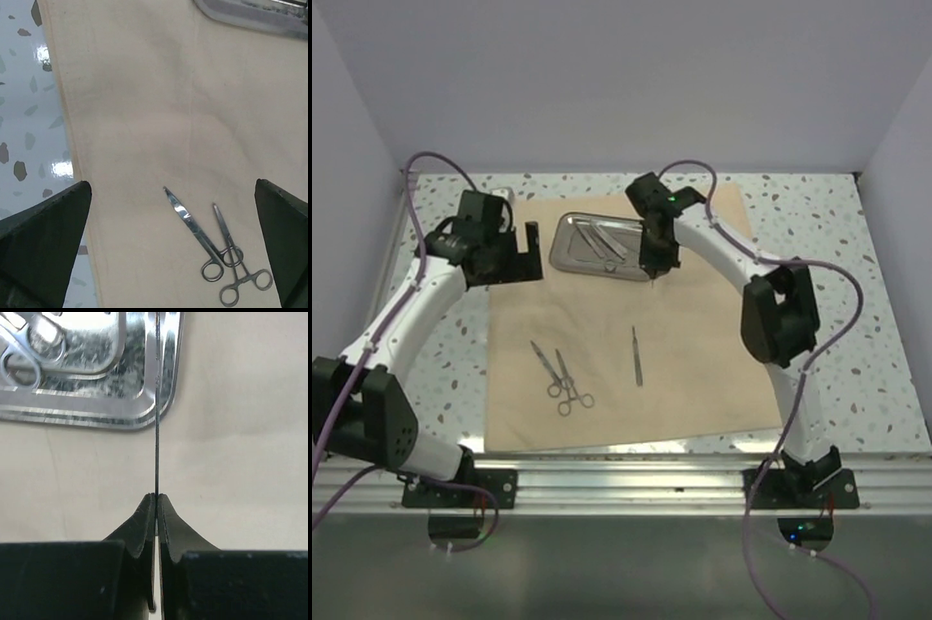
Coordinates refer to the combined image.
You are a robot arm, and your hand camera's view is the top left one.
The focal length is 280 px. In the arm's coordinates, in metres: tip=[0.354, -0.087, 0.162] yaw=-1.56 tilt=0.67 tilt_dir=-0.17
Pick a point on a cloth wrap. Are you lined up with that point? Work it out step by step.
Cloth wrap: pixel (134, 106)
Going straight down, the gripper lands at: (158, 134)
Error right in the picture ≈ -0.024 m
Error up in the picture ≈ 0.029 m
Picture right, in the arm's axes = (cos(yaw), sin(yaw)) = (cos(-1.56), sin(-1.56)) = (0.011, -1.000)
Picture up, in the arm's axes = (-sin(yaw), cos(yaw)) = (1.000, 0.011)
Move = error right · picture right + error up · picture up = -0.024 · (0.011, -1.000) + 0.029 · (1.000, 0.011) = (0.029, 0.024) m
Goal = tip + move = (0.354, -0.087) + (0.029, 0.024) = (0.383, -0.063) m
Distance to move = √(0.029² + 0.024²) = 0.038 m
Lined up (within 0.02 m)? 0.038 ≥ 0.02, so no
